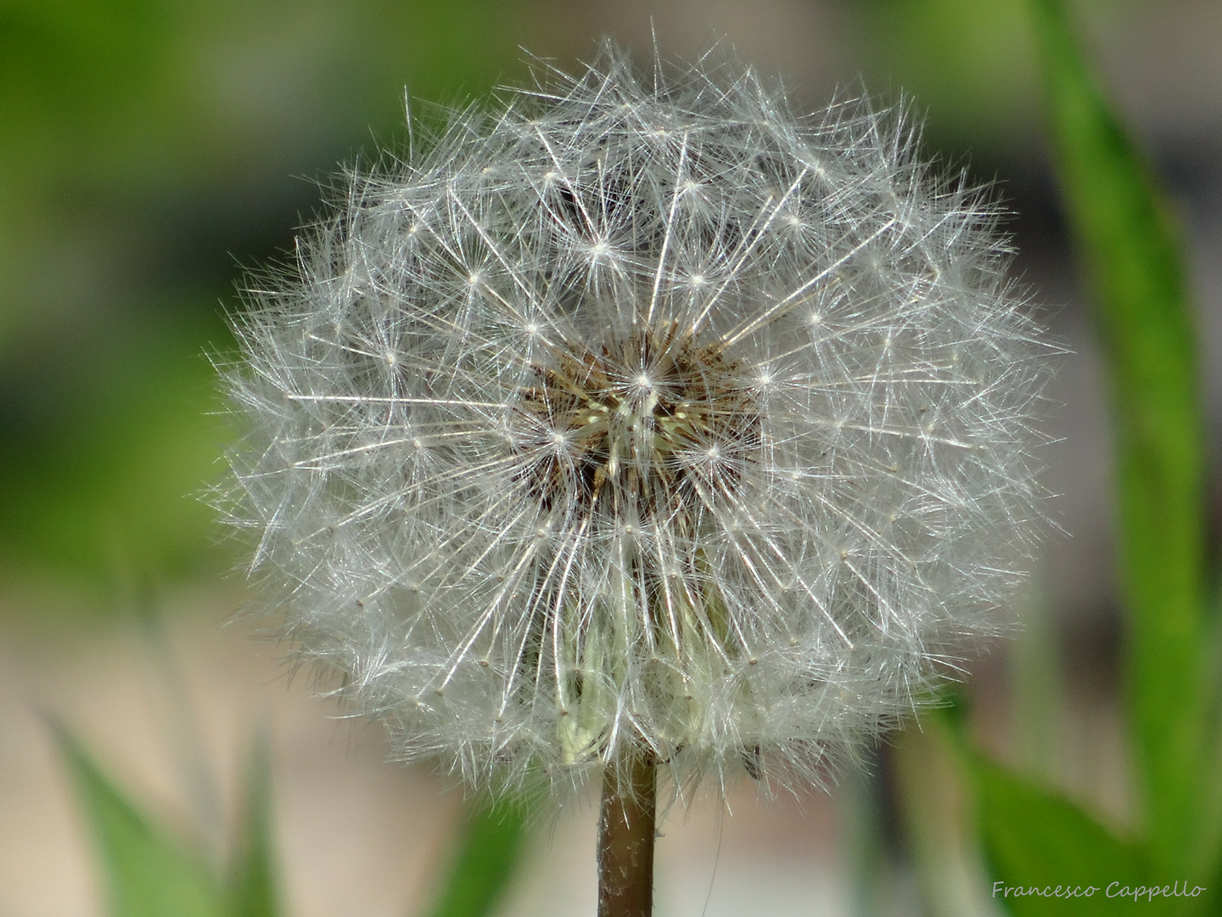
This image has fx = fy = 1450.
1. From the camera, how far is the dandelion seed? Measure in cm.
7.2
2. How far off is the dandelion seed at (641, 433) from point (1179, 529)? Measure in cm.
3.2
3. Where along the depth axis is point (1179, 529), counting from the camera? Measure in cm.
8.1
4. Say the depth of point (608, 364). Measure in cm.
7.4
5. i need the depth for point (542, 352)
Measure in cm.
7.5
